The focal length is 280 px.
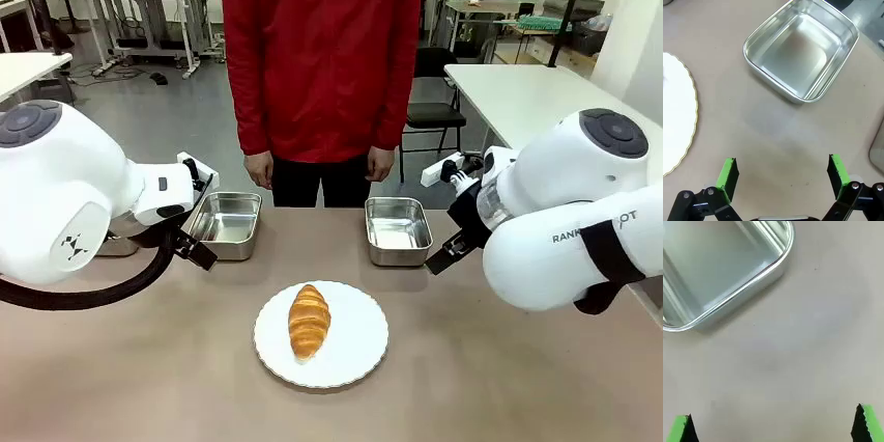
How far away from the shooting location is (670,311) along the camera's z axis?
23.8 cm

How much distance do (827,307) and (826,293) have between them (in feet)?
0.040

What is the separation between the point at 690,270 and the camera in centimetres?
25.3

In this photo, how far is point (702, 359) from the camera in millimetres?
245

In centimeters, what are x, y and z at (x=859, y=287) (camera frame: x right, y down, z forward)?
(7.6, -3.9, 23.6)

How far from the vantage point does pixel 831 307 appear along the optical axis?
23.7cm

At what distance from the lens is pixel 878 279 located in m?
0.235

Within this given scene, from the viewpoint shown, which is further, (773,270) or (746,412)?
(746,412)

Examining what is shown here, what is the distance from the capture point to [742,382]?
0.781ft

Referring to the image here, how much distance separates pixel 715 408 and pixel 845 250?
18.3cm

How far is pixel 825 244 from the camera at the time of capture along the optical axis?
0.244 meters

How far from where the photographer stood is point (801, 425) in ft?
0.750

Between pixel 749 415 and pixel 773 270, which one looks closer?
pixel 773 270

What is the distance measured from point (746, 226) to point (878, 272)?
0.128m

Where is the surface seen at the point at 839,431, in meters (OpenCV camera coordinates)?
(0.057, 0.084, 0.224)

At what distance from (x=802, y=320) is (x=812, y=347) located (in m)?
0.025

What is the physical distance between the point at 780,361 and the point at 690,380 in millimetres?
84

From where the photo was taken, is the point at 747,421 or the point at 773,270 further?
the point at 747,421

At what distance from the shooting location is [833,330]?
235mm

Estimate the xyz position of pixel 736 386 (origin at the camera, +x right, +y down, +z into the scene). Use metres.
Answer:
(-0.032, 0.048, 0.238)
